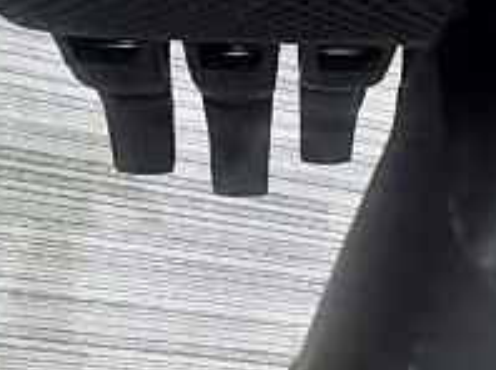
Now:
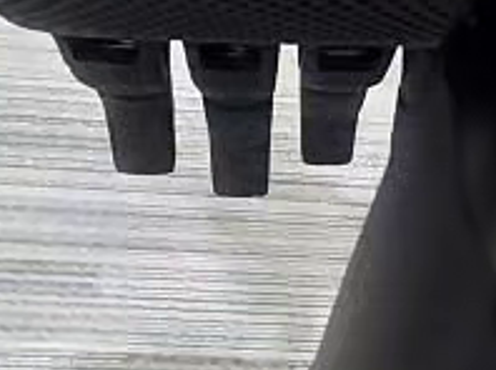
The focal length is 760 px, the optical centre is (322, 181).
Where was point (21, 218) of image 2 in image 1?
hidden
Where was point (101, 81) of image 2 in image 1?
on the gripper
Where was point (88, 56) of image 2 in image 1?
on the gripper
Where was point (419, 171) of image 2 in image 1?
on the gripper
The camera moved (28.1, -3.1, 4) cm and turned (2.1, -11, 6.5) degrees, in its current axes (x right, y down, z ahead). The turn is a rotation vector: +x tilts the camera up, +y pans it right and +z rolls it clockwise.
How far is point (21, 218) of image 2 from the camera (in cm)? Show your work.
Same point in image 1: hidden, so can't triangulate
Depth by eye ~ 58.1 cm
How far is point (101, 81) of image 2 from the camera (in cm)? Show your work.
Same point in image 1: it moves with the camera, so can't triangulate
Depth by eye ~ 12.4 cm
